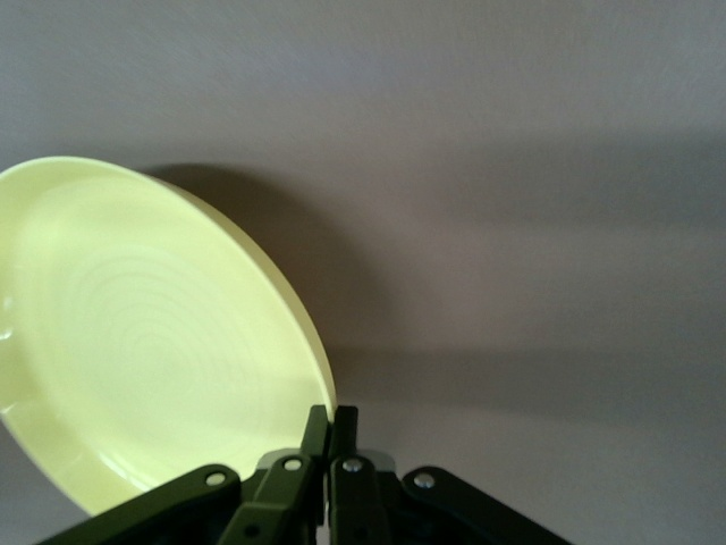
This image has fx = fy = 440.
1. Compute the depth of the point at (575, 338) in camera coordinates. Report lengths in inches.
Looks like 7.1 inches.
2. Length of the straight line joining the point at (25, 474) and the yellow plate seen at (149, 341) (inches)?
Best guess: 6.1 inches.
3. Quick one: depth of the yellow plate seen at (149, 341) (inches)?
Depth: 7.8 inches.
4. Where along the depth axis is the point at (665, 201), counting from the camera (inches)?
The point at (665, 201) sits about 6.2 inches away.
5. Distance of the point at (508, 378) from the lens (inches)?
The depth is 7.6 inches.
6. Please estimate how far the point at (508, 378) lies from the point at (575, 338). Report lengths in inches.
It comes to 1.3 inches.
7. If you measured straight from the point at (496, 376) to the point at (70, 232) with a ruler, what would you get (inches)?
The distance is about 7.5 inches.
